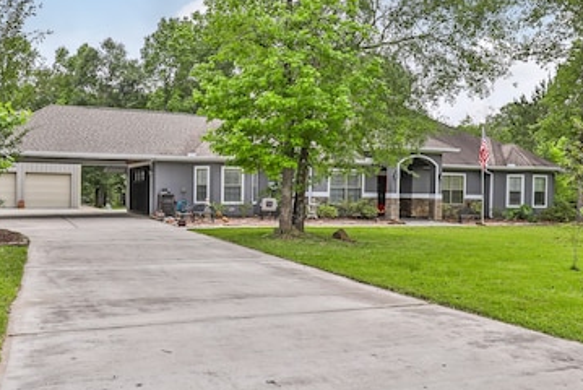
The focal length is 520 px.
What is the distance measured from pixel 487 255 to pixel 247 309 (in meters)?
7.61

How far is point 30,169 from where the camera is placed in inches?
994

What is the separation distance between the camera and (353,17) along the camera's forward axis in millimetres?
13661

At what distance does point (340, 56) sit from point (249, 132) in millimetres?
2791

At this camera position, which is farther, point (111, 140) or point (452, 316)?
point (111, 140)

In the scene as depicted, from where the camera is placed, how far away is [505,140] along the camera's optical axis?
123ft

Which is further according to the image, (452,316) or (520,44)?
(520,44)

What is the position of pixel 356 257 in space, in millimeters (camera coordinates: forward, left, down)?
(10953, -1261, 1254)

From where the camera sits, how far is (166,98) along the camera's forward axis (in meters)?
36.5

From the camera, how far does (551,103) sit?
2510 centimetres

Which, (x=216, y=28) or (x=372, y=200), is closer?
(x=216, y=28)

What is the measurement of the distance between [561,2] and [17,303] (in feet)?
80.9

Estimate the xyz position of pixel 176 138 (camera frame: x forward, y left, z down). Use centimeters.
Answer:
(2100, 480, -233)

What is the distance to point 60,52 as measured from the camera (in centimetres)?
3734

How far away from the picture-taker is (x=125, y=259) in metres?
9.41

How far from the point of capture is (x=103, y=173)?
30.2 m

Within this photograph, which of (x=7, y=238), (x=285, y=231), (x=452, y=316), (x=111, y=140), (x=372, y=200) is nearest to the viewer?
(x=452, y=316)

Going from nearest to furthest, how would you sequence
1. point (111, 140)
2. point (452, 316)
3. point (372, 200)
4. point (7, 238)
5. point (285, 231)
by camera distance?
point (452, 316)
point (7, 238)
point (285, 231)
point (111, 140)
point (372, 200)

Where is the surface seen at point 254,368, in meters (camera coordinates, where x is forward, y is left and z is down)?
(4.21, 0.32, 1.38)

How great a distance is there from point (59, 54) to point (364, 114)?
103 ft

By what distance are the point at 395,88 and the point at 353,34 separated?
2.06 metres

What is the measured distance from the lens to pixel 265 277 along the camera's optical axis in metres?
8.38

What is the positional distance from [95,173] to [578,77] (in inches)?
994
